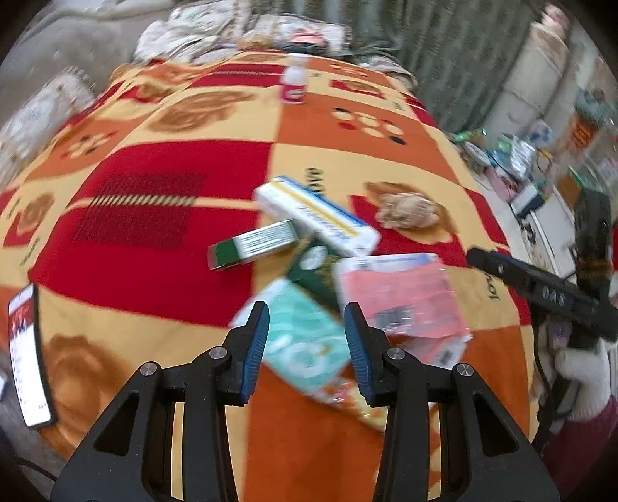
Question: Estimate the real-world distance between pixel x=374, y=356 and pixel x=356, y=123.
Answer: 424 millimeters.

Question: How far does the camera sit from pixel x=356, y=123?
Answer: 392 millimeters.

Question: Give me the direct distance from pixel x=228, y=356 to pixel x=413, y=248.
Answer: 234 millimeters.

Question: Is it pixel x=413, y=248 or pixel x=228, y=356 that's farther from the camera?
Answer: Pixel x=413, y=248.

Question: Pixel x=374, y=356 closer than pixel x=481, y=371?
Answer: Yes.

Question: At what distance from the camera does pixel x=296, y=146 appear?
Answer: 315 millimeters.

